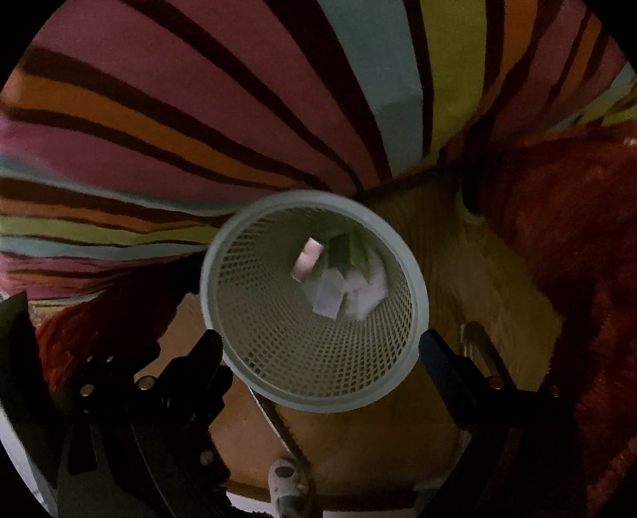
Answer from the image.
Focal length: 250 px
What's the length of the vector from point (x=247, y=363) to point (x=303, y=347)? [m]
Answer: 0.090
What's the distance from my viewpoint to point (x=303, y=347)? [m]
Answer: 0.332
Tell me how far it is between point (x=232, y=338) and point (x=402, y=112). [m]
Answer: 0.295
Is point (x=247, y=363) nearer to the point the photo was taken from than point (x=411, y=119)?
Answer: No.
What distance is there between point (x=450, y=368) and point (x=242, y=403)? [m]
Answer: 0.673
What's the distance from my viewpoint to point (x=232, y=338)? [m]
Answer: 0.279
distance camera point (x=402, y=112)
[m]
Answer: 0.141
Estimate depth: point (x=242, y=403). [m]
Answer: 0.580
